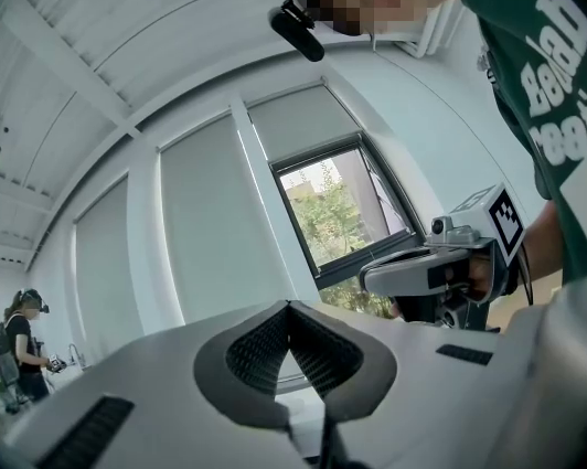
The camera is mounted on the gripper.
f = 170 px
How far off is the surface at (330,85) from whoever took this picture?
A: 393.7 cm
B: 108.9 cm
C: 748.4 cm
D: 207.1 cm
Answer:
B
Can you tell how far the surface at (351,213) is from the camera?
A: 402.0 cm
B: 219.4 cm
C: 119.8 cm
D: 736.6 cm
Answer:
C
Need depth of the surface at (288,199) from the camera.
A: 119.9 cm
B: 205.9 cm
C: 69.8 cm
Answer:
A
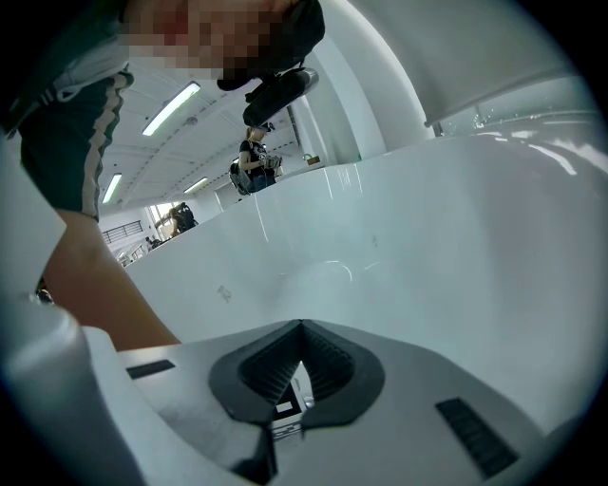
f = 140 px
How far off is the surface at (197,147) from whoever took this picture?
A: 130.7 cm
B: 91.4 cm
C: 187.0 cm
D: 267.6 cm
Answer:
D
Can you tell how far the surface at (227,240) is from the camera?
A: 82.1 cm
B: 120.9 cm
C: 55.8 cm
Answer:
C
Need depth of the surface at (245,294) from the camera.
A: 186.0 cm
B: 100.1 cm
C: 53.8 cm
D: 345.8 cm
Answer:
C
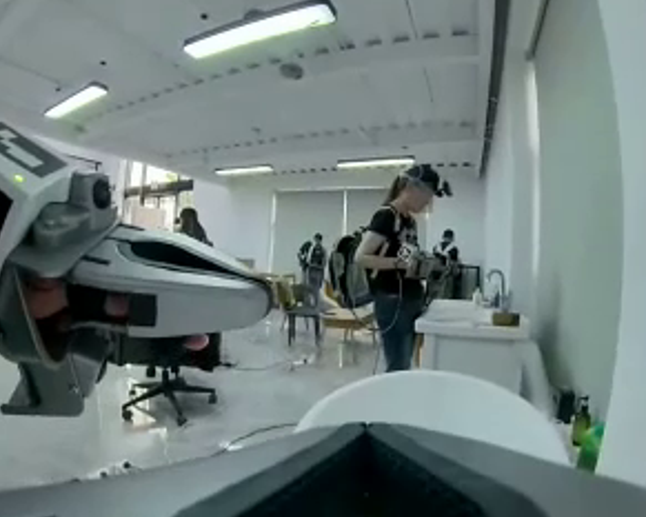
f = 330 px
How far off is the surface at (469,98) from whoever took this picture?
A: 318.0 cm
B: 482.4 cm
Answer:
A
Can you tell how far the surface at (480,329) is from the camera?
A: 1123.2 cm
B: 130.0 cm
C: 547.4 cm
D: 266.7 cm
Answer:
B
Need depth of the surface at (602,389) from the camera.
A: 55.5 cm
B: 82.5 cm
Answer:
B
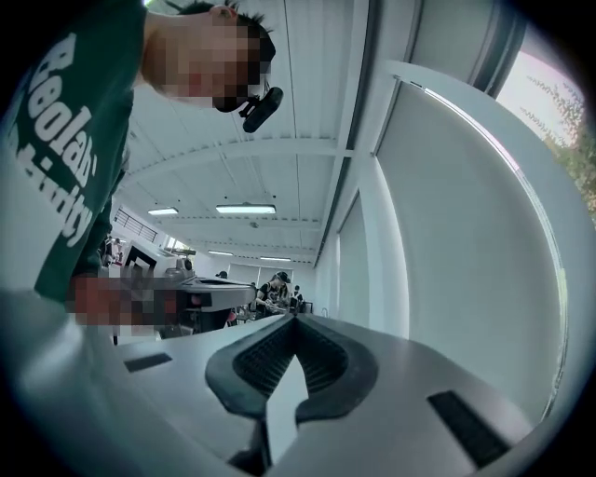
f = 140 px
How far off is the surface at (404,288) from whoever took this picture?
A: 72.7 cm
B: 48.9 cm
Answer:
A
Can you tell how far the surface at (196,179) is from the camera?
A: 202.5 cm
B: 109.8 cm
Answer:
A
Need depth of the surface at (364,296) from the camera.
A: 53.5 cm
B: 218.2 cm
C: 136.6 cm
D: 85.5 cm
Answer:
C
